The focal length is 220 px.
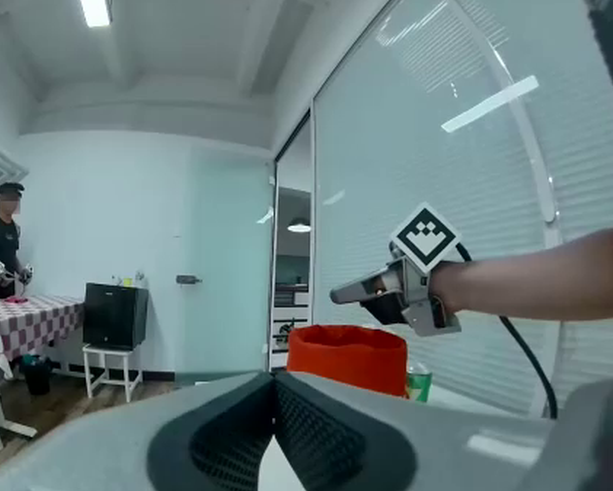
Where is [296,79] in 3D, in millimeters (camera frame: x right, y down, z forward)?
(-53, -1649, 1936)

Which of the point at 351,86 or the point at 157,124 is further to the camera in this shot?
the point at 157,124

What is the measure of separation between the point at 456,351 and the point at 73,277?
2692 mm

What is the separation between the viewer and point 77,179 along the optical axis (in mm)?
1467

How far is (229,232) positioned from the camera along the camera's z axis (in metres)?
2.06

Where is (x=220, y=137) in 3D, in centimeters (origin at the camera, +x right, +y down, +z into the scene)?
(-92.2, -122.9, 223.2)

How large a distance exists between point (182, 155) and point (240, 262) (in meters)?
1.28

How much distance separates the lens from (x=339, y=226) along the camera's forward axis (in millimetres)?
1139

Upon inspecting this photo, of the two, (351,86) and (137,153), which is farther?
(137,153)

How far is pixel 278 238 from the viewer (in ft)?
7.41

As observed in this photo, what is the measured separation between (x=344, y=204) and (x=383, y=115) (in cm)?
45.3

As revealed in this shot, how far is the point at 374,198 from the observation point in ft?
3.05

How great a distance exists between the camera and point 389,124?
874mm

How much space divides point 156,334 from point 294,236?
1.68 metres

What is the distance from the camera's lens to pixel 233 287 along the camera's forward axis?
2004 millimetres

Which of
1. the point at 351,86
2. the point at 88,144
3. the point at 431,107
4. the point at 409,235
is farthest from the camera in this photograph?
the point at 88,144

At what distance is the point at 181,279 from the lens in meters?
1.71
